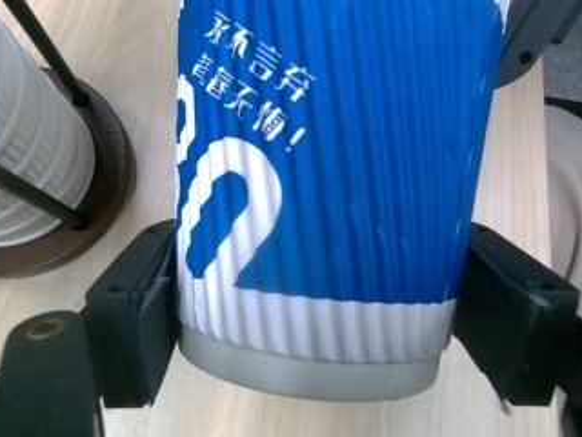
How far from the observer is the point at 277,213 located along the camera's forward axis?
0.057 metres

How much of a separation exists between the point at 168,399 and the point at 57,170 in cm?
10.9

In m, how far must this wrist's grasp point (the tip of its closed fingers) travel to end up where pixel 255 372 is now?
0.056

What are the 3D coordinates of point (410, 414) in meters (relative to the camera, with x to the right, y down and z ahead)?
(0.055, 0.090, 0.183)

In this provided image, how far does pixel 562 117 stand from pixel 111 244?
371 millimetres

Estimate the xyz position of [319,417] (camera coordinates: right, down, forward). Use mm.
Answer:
(13, 90, 178)

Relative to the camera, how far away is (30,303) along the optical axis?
177 millimetres

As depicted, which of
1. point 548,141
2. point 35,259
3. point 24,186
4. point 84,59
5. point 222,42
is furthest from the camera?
point 548,141

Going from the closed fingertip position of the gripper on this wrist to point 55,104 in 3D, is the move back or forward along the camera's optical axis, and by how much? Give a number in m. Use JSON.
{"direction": "forward", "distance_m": 0.038}

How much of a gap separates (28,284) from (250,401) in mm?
117

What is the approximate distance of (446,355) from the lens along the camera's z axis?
19.3cm

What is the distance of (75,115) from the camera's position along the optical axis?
0.574 ft

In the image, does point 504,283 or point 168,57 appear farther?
point 168,57

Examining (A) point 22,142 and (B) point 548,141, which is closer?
(A) point 22,142

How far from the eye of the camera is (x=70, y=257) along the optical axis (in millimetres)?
180

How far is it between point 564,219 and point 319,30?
335 millimetres

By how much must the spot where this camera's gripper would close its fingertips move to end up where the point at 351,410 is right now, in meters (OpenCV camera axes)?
(0.023, 0.080, 0.067)

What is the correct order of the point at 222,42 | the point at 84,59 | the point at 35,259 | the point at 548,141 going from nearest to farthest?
the point at 222,42 → the point at 35,259 → the point at 84,59 → the point at 548,141

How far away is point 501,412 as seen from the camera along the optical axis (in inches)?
7.36

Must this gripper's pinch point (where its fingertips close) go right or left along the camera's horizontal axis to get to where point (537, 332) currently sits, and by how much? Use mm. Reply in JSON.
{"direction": "right", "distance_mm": 32}

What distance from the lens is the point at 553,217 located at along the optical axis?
0.312 metres

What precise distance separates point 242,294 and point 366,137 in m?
0.029

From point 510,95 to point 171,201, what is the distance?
206mm

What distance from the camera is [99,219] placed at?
182 mm

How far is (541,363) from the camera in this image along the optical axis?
0.063 m

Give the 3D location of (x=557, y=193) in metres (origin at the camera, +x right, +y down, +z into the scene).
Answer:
(0.208, -0.019, 0.315)

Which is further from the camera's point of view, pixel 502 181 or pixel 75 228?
pixel 502 181
